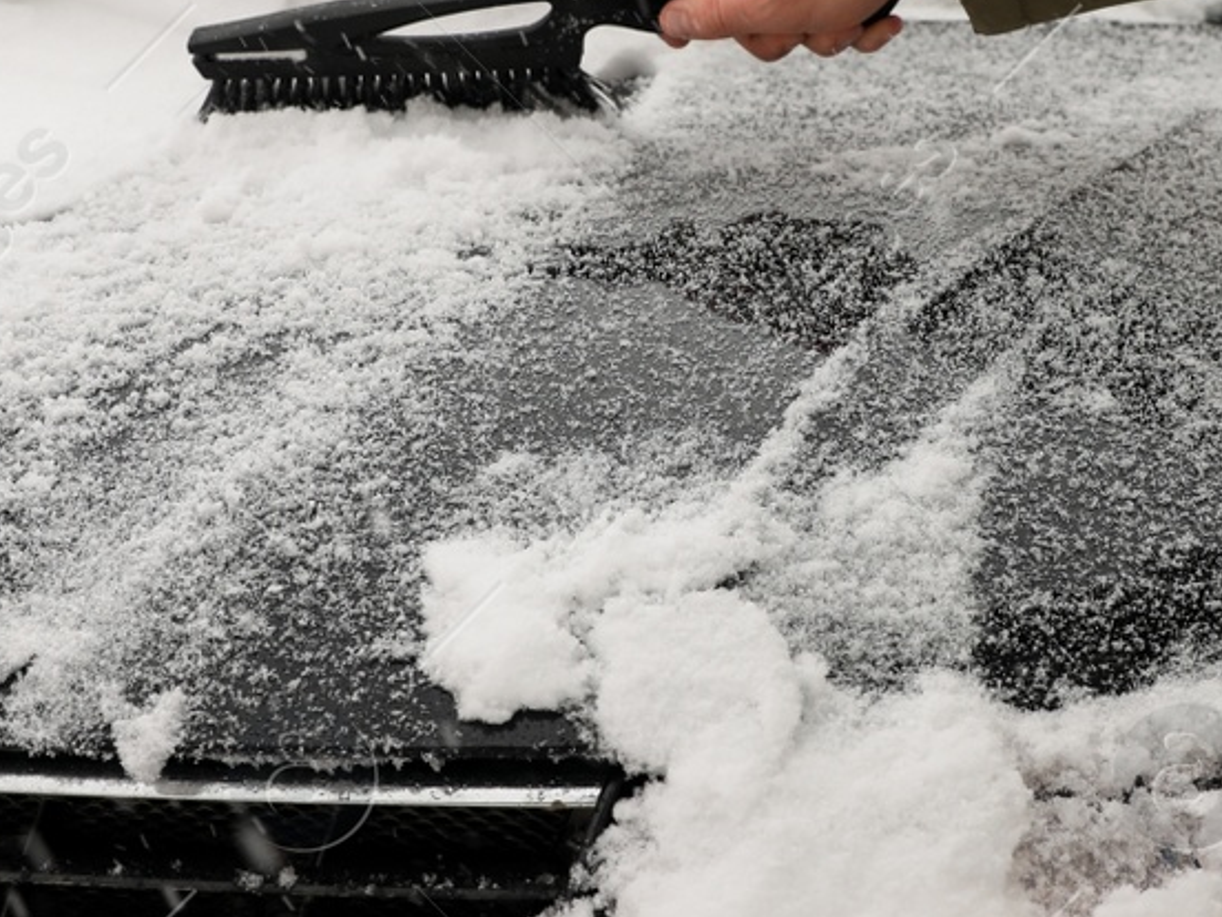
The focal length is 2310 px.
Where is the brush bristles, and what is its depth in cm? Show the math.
Location: (401, 91)
Edges: (206, 91), (596, 91)
Size in pixels = 596 − 206 = 390 px
True size ≈ 21.7 cm
Distance = focal length × true size ÷ size in pixels = 2310 × 21.7 ÷ 390 = 128.5 cm
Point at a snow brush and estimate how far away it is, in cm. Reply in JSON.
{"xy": [437, 58], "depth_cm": 127.6}
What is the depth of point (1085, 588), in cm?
92.1
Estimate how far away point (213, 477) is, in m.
1.000
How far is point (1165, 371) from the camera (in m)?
1.013
